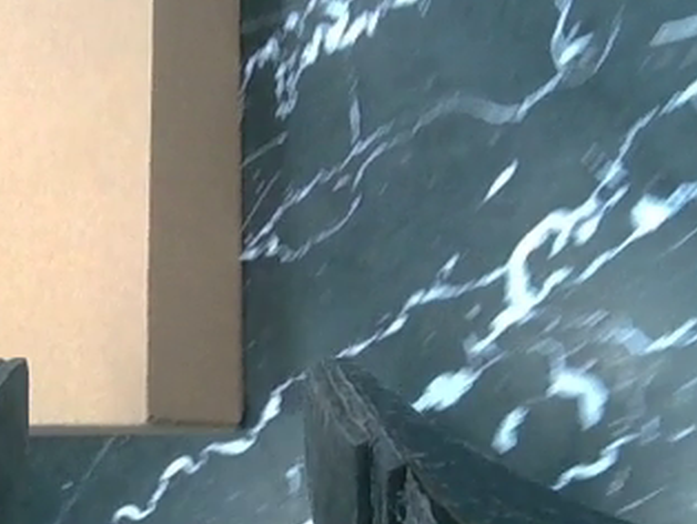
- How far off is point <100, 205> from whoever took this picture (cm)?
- 21.9 cm from the camera.
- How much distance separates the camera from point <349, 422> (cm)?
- Its depth is about 12.0 cm.
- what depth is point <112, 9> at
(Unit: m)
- 0.229 m.
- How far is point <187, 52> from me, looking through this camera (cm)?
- Depth: 24.7 cm.
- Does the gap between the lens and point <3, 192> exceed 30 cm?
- no
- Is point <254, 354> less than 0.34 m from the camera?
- yes
